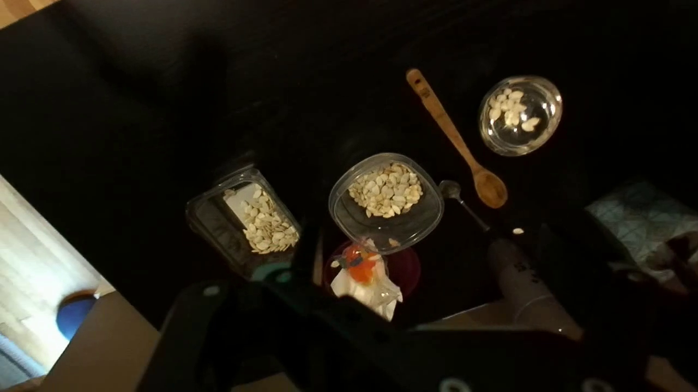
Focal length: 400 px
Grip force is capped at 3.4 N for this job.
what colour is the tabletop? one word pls Black
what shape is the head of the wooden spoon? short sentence The wooden spoon's head is oval.
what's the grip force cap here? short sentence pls The grip force cap is 3.4 N.
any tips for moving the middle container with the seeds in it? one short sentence Keep it level and grip it gently so the seeds don't spill.
The spot at x=360, y=267 to the box at x=218, y=218, how far? Measure in cm. Format: JSON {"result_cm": 26.8}
